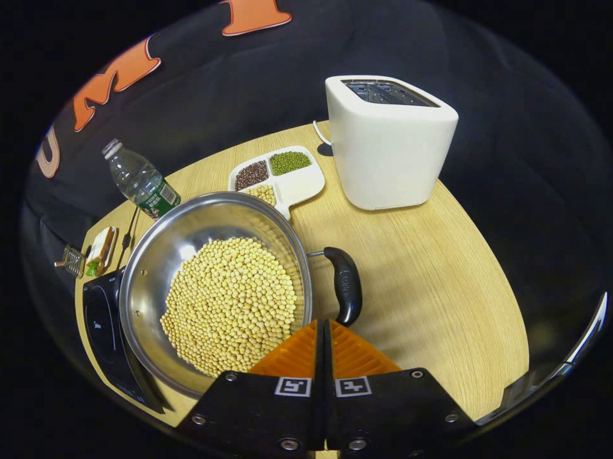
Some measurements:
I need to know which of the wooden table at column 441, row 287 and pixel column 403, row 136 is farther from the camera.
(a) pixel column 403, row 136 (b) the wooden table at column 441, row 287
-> (b) the wooden table at column 441, row 287
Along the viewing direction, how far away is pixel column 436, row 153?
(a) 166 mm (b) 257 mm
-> (a) 166 mm
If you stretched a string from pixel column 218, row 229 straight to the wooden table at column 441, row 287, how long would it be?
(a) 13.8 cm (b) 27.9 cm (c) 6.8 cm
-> (b) 27.9 cm
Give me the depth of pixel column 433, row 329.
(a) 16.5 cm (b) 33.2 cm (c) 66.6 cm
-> (a) 16.5 cm
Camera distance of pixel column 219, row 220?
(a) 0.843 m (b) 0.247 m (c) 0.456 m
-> (b) 0.247 m
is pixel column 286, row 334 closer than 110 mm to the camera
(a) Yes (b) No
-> (b) No
